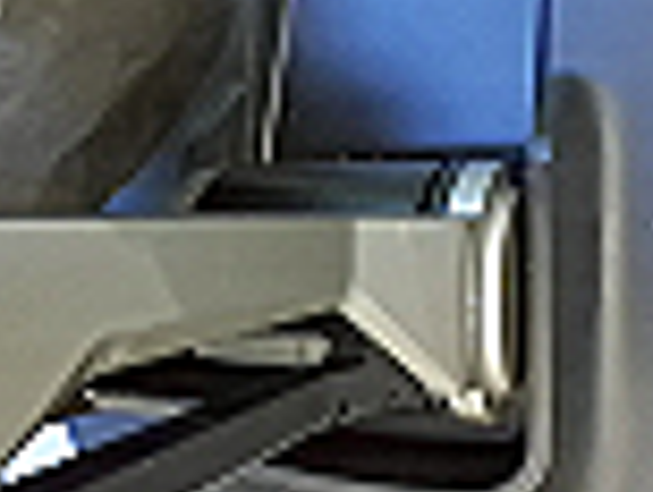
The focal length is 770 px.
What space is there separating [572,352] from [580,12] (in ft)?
0.575

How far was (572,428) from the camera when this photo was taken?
364mm

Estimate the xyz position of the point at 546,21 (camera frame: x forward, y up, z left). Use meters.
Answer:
(0.392, 0.120, -0.118)

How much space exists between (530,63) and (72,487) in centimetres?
32.3

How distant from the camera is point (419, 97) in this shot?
45.8 cm

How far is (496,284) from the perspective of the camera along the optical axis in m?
0.328

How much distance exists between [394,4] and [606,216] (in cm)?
20.4

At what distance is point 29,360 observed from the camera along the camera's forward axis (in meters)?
0.165

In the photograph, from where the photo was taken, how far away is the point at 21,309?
163mm

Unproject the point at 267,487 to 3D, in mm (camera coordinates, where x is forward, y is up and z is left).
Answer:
(431, -129, 30)

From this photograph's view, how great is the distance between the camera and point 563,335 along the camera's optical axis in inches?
14.40

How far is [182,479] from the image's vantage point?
0.686ft

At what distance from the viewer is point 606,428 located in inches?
14.25

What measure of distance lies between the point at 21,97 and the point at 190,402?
132 mm

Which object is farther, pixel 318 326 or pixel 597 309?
pixel 597 309

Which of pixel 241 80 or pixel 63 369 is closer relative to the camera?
pixel 63 369

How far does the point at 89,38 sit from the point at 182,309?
0.164 m

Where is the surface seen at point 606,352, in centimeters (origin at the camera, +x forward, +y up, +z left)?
(36.4, -5.2, -13.6)

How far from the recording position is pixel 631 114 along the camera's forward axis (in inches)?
14.41

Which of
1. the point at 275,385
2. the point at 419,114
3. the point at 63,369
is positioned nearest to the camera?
the point at 63,369

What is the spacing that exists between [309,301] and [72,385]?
0.081 m

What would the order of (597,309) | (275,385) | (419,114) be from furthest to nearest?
(419,114) → (597,309) → (275,385)

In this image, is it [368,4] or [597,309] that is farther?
[368,4]
